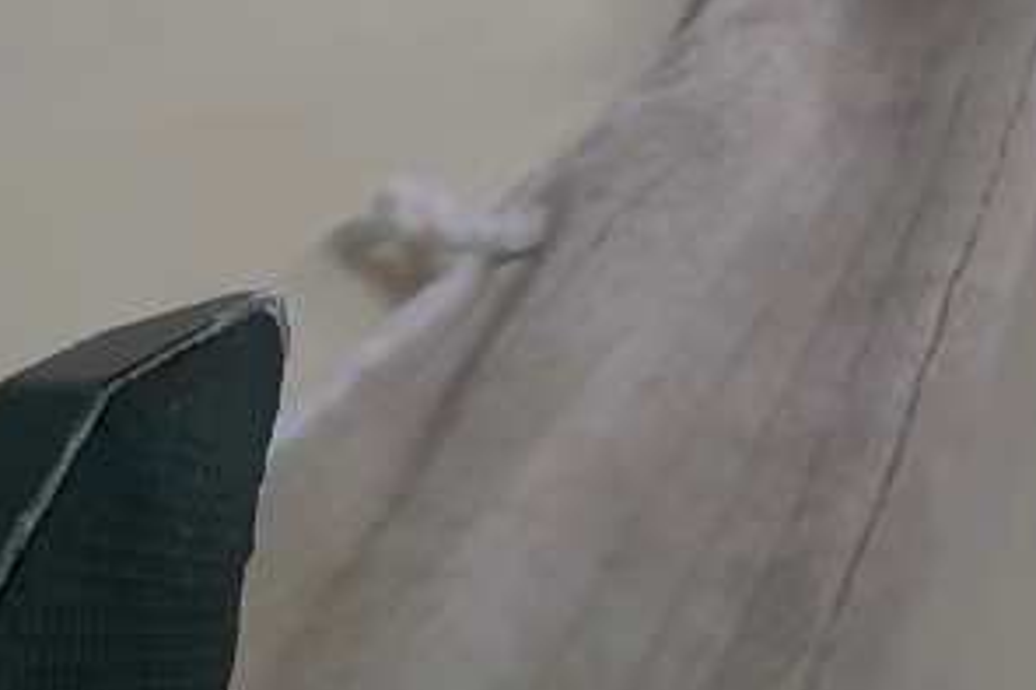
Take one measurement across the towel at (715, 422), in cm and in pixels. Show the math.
True span ≈ 9.2 cm
Edge pixels: (393, 315), (908, 486)
Span in the image = √((908 - 393)² + (486 - 315)²) = 543 px
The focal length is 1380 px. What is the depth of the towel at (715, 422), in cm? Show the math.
Distance from the camera = focal length × true span / span in the image = 1380 × 9.2 / 543 = 23.4 cm
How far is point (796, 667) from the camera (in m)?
0.193
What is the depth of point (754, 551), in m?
0.208
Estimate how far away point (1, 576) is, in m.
0.062
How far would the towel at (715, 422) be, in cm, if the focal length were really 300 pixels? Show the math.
Distance from the camera = focal length × true span / span in the image = 300 × 9.2 / 543 = 5.1 cm
